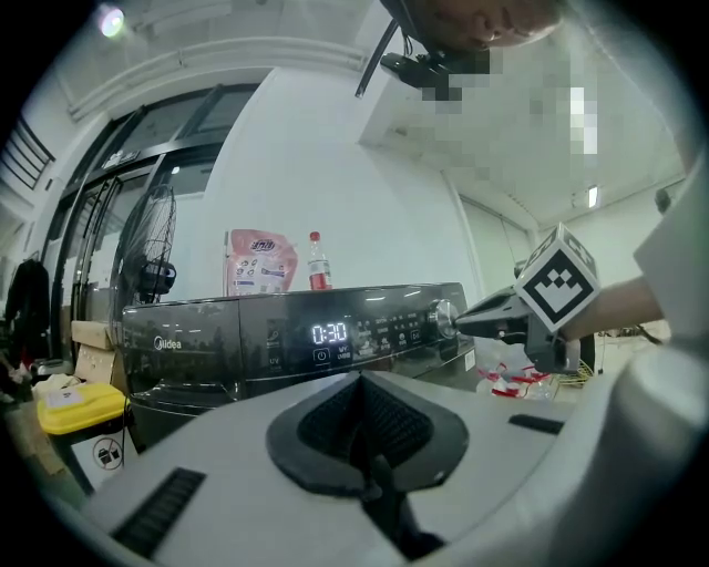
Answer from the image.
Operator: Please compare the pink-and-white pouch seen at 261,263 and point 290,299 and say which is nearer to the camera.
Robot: Point 290,299
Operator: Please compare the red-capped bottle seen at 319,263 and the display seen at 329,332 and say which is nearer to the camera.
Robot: The display
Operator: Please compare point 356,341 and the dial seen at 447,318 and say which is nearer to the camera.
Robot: Point 356,341
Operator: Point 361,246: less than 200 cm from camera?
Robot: Yes
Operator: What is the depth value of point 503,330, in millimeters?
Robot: 166 mm
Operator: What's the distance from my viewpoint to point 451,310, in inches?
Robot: 9.9 in
